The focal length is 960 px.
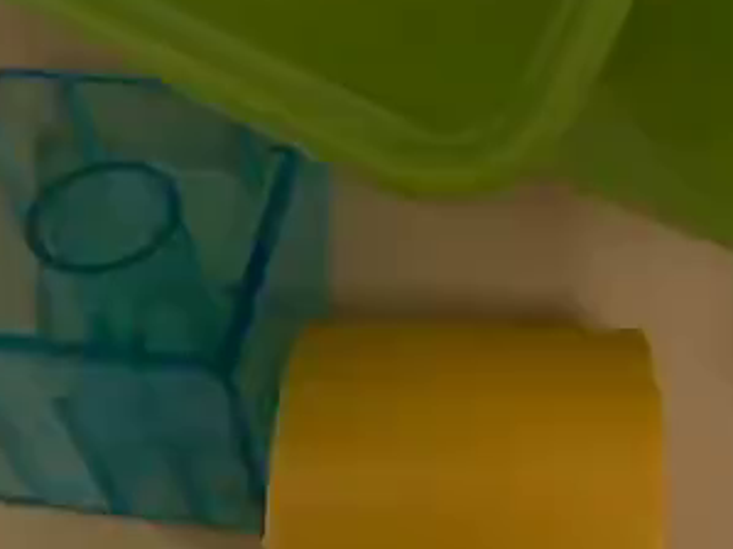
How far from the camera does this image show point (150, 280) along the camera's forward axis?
86 mm

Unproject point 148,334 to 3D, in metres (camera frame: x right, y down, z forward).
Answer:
(-0.018, 0.005, 0.083)

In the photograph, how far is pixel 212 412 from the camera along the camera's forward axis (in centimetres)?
8.5

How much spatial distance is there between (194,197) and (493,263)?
0.102 ft

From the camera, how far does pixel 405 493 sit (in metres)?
0.07

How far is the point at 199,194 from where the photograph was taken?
91 mm

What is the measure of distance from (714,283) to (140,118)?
2.34 inches

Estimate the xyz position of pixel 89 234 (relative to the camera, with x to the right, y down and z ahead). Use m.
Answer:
(-0.025, -0.004, 0.091)

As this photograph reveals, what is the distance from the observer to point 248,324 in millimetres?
83

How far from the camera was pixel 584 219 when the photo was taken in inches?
3.81

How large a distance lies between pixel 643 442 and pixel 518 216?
0.101 feet

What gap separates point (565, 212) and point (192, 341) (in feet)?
0.13

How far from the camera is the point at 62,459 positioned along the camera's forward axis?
0.10m

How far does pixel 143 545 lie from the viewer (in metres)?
0.11

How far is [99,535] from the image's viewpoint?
11.3 centimetres

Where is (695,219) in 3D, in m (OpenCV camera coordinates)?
(0.023, -0.004, 0.065)

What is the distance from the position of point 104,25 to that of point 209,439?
4.3 centimetres
